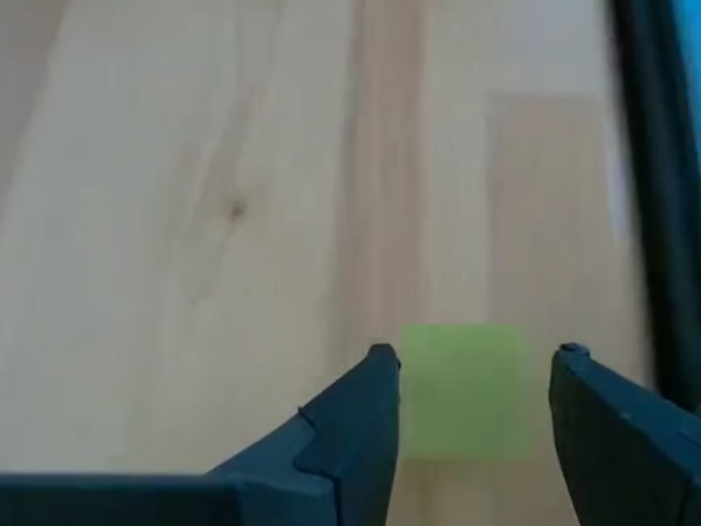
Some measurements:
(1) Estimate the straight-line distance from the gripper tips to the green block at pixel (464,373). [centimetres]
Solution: 1.3 cm.
